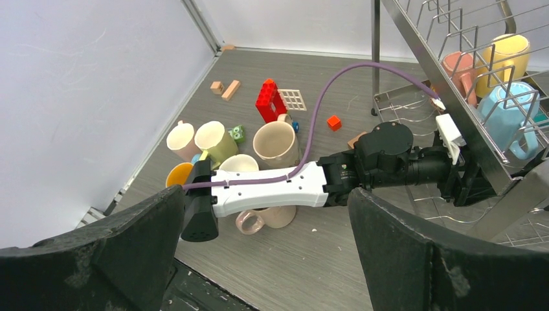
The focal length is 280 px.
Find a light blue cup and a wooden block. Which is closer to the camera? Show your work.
Light blue cup: at (504, 123), depth ≈ 45.7 cm
Wooden block: at (235, 84), depth ≈ 91.1 cm
Depths: 45.7 < 91.1
Closer: light blue cup
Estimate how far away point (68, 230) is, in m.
0.832
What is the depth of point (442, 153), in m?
0.419
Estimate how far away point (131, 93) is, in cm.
88.8
